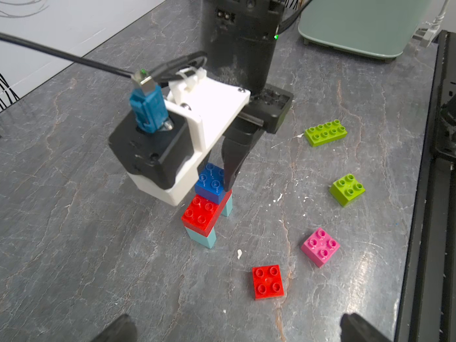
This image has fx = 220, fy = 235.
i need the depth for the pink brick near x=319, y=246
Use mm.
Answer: 266
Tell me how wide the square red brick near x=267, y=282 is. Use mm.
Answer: 32
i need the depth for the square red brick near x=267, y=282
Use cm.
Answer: 24.7
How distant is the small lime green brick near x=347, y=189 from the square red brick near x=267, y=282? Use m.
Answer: 0.162
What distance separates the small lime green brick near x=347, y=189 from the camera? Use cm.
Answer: 30.0
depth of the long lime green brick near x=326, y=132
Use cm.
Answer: 36.7
